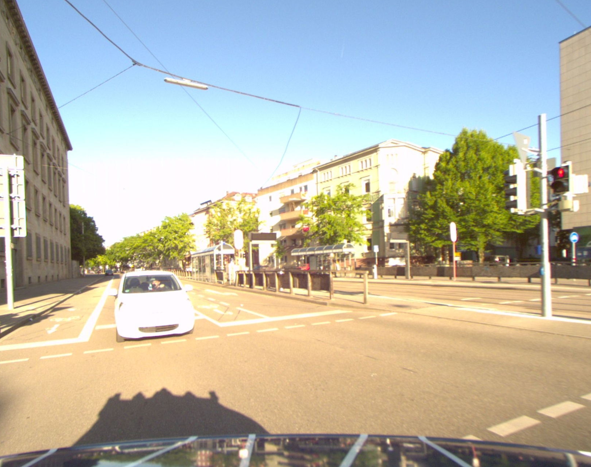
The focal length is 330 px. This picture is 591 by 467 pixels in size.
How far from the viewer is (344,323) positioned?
28.5 feet

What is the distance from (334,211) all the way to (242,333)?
37107 millimetres

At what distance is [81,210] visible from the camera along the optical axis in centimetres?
6421

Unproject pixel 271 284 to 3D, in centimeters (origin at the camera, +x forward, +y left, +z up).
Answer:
(1611, 126, -251)

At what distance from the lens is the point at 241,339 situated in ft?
23.2

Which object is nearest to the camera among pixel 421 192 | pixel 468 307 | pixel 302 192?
pixel 468 307

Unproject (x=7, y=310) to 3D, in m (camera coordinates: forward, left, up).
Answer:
(10.95, 10.92, -2.86)

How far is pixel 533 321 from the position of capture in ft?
27.0

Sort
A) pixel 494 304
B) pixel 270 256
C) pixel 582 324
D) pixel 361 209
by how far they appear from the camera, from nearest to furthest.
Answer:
1. pixel 582 324
2. pixel 494 304
3. pixel 361 209
4. pixel 270 256

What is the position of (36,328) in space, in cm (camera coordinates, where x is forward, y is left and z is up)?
(860, 764, -277)

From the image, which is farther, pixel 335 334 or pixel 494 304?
pixel 494 304

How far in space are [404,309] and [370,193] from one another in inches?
1309

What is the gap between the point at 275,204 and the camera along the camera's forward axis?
60321 mm

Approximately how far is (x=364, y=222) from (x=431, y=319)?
38.2 metres

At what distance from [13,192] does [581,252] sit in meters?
40.3

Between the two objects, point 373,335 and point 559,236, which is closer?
point 373,335

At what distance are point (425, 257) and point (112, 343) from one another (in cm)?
4527

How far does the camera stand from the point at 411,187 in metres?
45.7

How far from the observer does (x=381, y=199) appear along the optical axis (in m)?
44.8

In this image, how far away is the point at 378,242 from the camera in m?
44.8

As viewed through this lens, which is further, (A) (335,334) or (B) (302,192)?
(B) (302,192)

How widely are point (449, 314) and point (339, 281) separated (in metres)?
17.2

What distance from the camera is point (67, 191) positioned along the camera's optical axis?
4454 centimetres
